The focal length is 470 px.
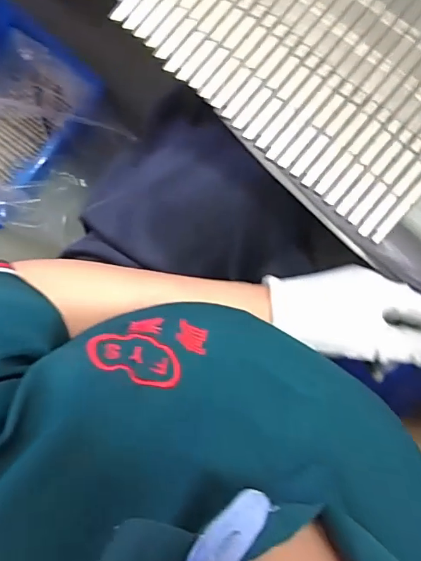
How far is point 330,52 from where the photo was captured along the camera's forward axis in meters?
0.319

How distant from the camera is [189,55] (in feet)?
1.012

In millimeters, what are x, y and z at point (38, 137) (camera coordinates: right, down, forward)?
(-388, -325, 994)

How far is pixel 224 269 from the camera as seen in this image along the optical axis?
0.419 m

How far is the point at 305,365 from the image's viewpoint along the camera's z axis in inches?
11.78

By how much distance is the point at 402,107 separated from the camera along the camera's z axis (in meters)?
0.327

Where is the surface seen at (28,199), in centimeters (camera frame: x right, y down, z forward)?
(-36.7, -16.7, 89.9)

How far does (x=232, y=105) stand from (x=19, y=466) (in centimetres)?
25.0

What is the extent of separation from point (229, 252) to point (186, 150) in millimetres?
96

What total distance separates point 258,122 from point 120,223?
0.156 metres

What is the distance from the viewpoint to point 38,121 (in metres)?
0.981

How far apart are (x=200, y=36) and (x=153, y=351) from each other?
0.699ft

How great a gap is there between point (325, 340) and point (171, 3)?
0.826ft

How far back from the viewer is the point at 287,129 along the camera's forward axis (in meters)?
0.321

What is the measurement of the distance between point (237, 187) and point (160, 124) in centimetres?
13.1

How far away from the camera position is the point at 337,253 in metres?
0.458

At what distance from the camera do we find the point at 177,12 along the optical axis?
30.4 centimetres

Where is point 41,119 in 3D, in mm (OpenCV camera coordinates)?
(-378, -361, 980)
